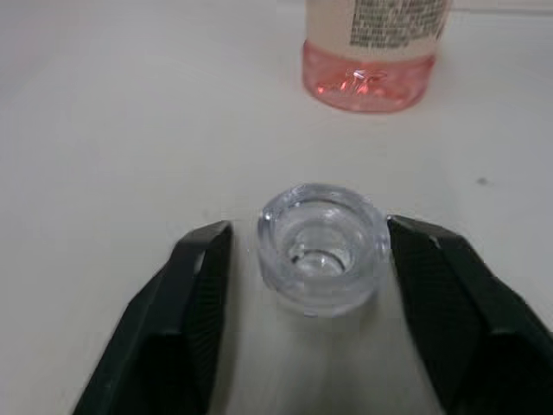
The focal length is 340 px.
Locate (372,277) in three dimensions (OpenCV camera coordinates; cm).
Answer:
(2.5, 1.9, 8.9)

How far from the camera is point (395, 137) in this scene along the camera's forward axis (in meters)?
0.140

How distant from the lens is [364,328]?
0.276 ft

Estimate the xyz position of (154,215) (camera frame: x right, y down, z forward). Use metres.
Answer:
(-0.039, 0.003, 0.109)

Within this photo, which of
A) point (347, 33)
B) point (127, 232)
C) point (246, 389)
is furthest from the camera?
point (347, 33)

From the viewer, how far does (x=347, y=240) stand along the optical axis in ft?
0.312

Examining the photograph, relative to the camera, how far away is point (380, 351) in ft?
0.264

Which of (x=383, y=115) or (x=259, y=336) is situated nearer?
(x=259, y=336)

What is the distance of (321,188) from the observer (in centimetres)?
9.8

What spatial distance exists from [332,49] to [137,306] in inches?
4.81

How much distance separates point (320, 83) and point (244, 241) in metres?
0.087

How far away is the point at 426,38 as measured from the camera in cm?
14.0

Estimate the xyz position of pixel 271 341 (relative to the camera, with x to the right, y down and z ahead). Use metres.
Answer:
(-0.001, 0.034, 0.083)

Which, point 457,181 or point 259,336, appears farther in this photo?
point 457,181

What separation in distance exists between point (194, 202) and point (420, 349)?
7.8cm

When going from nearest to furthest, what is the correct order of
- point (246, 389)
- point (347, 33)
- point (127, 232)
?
point (246, 389)
point (127, 232)
point (347, 33)

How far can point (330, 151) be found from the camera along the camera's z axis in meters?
0.133

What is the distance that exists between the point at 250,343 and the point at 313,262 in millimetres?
28

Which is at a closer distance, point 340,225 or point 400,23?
point 340,225

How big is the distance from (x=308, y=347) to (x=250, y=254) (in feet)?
0.100

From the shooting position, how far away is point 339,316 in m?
0.087

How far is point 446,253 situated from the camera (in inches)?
2.79
